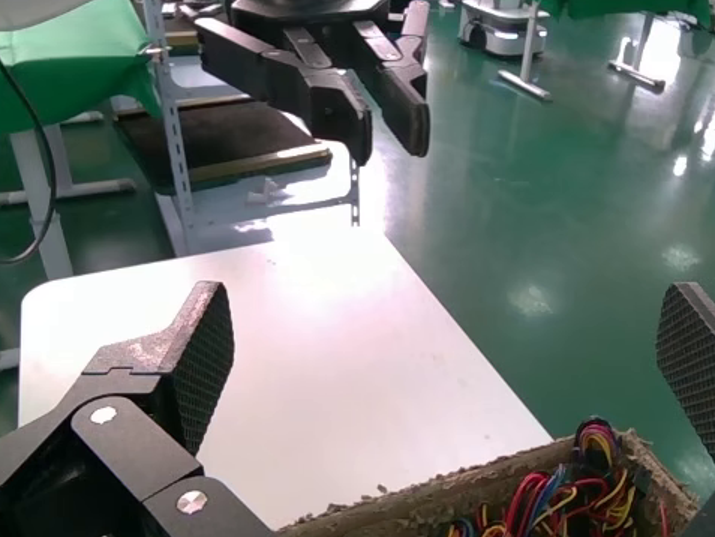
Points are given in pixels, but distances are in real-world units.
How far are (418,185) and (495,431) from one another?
81.30 inches

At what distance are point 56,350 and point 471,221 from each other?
185.2 centimetres

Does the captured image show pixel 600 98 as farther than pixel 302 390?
Yes

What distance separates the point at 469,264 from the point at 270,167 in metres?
0.80

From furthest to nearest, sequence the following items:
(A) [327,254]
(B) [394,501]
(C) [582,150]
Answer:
(C) [582,150]
(A) [327,254]
(B) [394,501]

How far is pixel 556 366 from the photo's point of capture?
70.07 inches

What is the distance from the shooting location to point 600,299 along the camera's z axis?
201.9 centimetres

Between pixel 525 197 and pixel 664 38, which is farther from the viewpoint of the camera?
pixel 664 38

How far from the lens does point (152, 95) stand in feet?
4.74

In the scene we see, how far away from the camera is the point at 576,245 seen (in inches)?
89.47

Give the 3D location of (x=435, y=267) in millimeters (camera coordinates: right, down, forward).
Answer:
(265, -3, 2190)

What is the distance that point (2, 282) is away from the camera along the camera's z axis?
2086 millimetres

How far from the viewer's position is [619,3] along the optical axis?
3.05 metres

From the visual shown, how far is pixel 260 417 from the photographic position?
676 mm

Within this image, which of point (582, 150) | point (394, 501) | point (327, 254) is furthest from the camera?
point (582, 150)

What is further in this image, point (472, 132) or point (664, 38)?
point (664, 38)

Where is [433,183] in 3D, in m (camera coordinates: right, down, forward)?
(0.317, -0.348, 2.665)

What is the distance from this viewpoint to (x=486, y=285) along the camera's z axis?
210.3 centimetres

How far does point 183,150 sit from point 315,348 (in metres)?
1.06

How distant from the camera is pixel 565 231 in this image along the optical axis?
2.35 m

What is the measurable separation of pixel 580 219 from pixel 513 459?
217.0cm

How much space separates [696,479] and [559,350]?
0.49m

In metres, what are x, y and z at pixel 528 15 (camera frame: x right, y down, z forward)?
(0.967, -1.428, 3.609)
